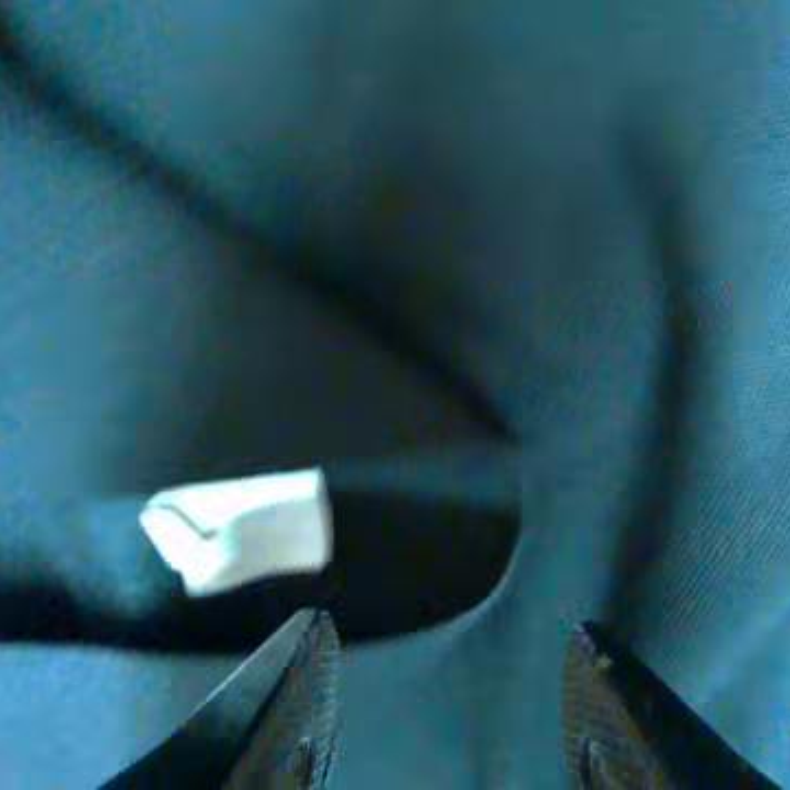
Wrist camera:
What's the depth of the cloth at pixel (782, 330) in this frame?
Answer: Somewhere near 10.7 cm.
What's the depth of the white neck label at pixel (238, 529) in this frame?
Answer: Somewhere near 12.9 cm.
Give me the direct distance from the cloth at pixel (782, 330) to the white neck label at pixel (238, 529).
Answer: The distance is about 9.8 cm.
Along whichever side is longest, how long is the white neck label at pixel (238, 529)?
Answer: 3.4 cm end to end.
